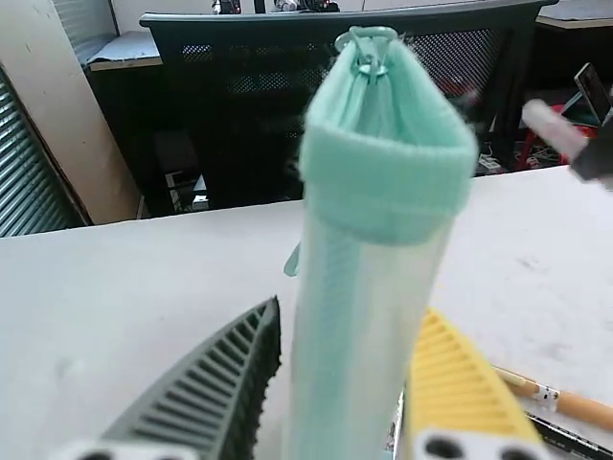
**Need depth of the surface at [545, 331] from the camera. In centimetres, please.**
31

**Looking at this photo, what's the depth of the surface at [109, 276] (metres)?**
0.39

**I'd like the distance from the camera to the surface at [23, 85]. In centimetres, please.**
82

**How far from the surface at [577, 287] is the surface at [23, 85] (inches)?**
37

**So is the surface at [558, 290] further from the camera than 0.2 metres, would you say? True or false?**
True

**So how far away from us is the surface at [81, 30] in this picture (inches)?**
48

